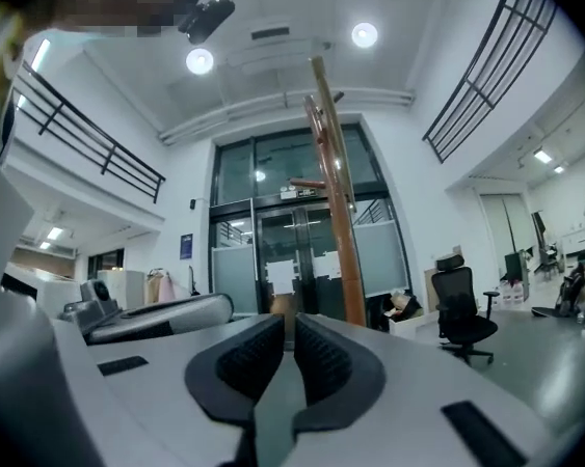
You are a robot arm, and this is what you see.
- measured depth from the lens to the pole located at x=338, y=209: 30 cm
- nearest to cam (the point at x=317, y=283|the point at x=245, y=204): the point at x=317, y=283
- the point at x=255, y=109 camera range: 313 cm
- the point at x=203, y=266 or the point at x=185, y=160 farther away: the point at x=185, y=160
